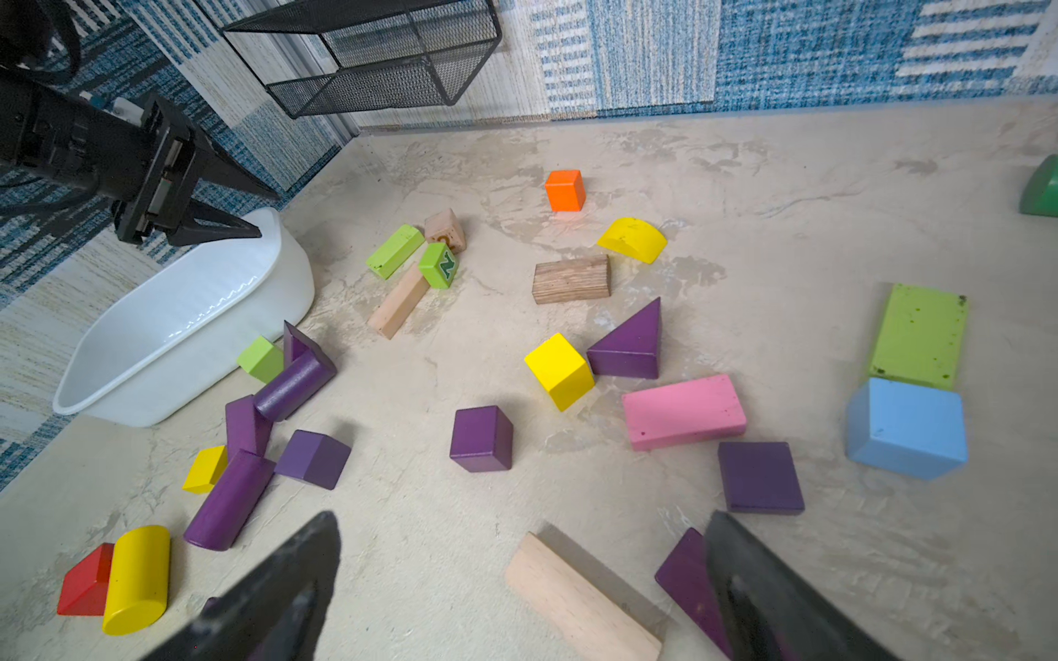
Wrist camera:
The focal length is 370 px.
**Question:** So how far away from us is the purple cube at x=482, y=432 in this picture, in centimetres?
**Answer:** 22.5 cm

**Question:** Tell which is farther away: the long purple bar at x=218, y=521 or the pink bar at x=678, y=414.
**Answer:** the long purple bar

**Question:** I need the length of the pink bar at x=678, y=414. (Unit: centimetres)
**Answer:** 6.1 cm

